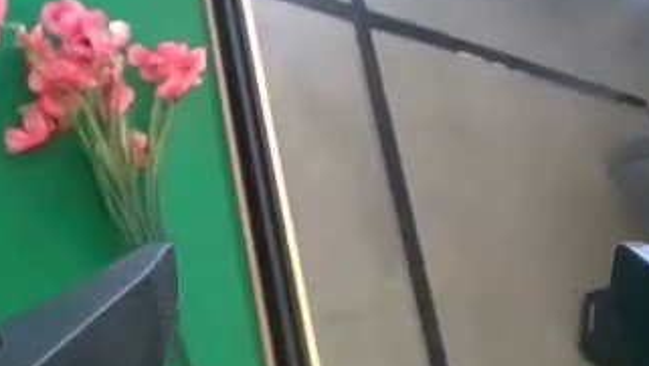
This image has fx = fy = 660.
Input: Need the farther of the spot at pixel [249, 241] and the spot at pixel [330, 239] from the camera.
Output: The spot at pixel [330, 239]
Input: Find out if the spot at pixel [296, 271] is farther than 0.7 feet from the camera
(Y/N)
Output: Y
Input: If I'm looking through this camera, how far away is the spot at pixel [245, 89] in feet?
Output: ~1.8 feet
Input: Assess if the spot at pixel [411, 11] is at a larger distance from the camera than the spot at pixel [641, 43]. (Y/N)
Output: N
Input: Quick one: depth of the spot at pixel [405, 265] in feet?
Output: ~6.1 feet
